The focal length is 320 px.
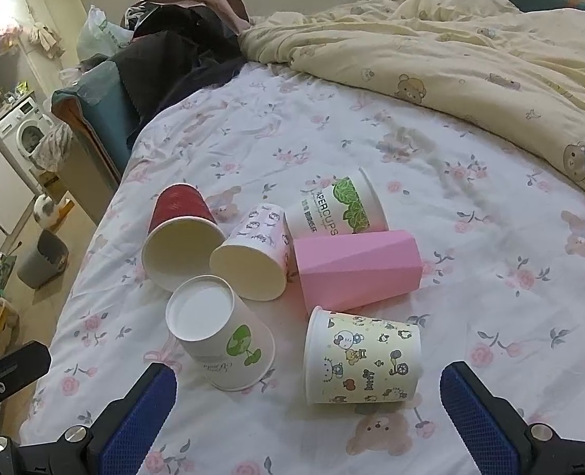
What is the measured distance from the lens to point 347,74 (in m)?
0.562

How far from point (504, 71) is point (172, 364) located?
611 millimetres

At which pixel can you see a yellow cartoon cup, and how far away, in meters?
[363, 360], 0.178 meters

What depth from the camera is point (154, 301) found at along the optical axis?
0.324 m

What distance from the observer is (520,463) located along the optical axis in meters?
0.046

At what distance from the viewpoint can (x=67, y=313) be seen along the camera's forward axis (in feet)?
1.040

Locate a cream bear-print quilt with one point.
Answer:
[557,83]

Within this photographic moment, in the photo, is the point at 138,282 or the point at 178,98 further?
the point at 178,98

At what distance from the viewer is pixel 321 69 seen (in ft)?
2.033

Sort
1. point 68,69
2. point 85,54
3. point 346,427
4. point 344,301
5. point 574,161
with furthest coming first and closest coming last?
point 85,54, point 68,69, point 574,161, point 344,301, point 346,427

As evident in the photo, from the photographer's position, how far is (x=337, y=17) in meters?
1.025

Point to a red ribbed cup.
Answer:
[180,240]

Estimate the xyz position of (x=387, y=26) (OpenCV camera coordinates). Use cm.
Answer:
(22.2, -52.6, 64.2)

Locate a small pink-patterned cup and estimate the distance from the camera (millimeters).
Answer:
(253,256), 263 millimeters

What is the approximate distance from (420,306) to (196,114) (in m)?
0.586

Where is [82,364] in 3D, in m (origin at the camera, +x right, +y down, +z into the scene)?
(-0.224, 0.126, 0.268)

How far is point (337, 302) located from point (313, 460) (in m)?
0.119

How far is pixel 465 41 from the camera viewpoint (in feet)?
1.868

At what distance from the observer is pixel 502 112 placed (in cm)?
34.1

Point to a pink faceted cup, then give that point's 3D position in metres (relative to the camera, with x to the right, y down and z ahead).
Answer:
(358, 266), at (0.049, 0.021, 0.235)

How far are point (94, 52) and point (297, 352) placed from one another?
1264 millimetres

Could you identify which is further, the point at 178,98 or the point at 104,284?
the point at 178,98
